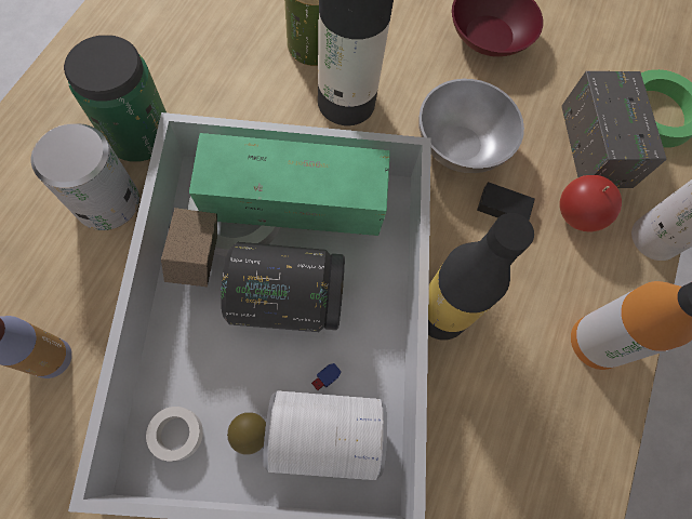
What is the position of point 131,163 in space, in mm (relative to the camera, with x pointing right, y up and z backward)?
(-261, 116, -648)

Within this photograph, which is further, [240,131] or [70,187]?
[240,131]

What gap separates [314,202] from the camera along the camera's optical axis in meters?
0.533

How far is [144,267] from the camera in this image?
549 millimetres

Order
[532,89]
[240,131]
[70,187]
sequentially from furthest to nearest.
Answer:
[532,89], [240,131], [70,187]

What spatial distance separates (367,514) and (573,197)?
410mm

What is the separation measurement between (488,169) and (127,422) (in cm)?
48.0

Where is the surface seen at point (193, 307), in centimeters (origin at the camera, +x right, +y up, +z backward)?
(-16.8, -5.3, -58.6)

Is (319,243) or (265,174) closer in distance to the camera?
(265,174)

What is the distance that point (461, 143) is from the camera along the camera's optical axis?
68.2 centimetres

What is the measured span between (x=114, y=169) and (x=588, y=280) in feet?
1.782

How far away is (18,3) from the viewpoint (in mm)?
1637

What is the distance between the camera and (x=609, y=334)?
0.526m

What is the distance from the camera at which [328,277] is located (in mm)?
522

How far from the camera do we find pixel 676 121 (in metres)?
0.720

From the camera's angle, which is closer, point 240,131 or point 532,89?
point 240,131

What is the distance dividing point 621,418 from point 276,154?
0.462 meters

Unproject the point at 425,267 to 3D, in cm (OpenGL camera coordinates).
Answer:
(8.1, -0.8, -54.2)

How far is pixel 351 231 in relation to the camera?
598 millimetres

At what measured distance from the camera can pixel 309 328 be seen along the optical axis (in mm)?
535

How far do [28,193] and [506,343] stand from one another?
22.78 inches

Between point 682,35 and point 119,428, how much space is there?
90.0 centimetres

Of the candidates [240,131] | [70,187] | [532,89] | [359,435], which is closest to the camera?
[359,435]
